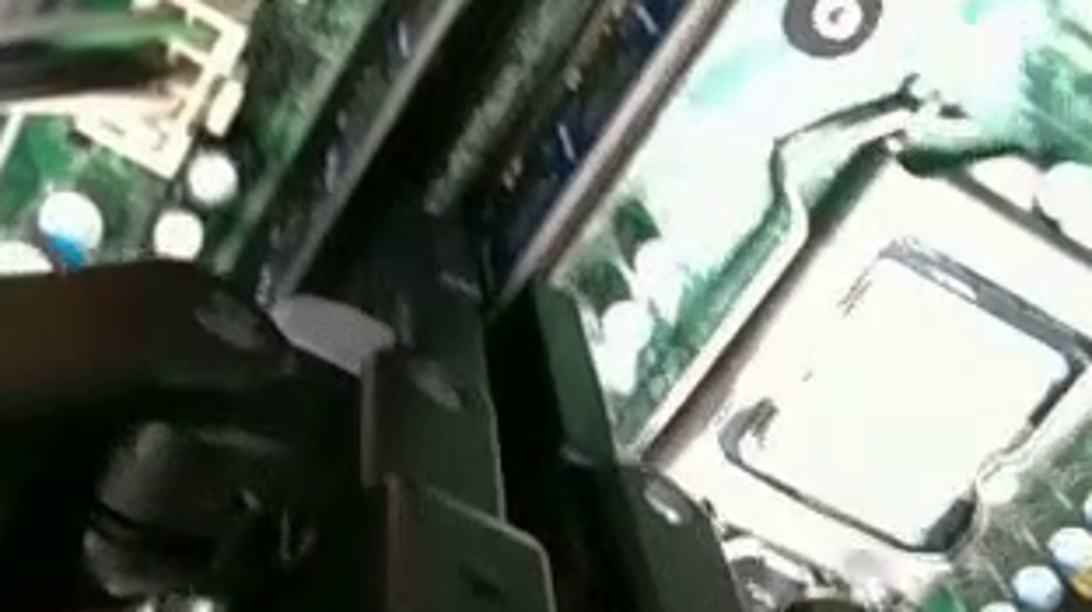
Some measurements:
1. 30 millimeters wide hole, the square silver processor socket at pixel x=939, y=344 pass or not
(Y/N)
N
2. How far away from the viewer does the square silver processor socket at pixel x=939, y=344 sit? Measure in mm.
180 millimeters
